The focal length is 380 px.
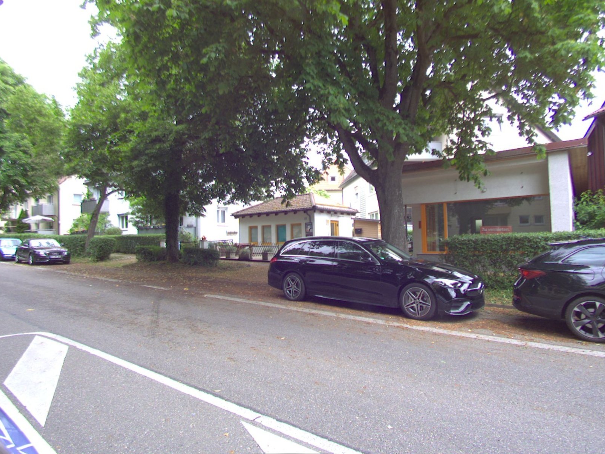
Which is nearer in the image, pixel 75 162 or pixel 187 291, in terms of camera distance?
pixel 187 291

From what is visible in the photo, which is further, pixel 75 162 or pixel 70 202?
pixel 70 202

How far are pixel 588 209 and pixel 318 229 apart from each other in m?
12.0

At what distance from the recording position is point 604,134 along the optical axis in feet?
46.2

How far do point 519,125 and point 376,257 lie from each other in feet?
15.6

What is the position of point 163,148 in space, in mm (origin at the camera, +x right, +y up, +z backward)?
(-4512, 2483, -12155)

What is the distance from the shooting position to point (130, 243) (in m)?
27.1

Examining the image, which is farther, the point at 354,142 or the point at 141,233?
the point at 141,233

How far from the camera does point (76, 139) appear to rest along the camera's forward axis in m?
14.5

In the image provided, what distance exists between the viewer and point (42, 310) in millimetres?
7355

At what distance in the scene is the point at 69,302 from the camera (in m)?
8.11

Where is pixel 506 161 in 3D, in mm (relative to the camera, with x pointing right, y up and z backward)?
(6857, 2144, -12860)

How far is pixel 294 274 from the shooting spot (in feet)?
27.3

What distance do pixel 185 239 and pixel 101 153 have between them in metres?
10.6

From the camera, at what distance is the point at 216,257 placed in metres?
15.3

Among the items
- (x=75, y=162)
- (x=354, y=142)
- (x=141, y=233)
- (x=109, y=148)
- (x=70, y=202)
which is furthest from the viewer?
(x=70, y=202)

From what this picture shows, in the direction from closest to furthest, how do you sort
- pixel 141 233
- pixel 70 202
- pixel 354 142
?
pixel 354 142, pixel 141 233, pixel 70 202

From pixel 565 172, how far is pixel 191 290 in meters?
11.7

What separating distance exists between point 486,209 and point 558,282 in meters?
13.5

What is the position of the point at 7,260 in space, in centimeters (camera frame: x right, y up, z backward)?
(-1825, -200, -2288)

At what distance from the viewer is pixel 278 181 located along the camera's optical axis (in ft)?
48.1

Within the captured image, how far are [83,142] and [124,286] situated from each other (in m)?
6.16

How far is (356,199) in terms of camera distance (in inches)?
1423
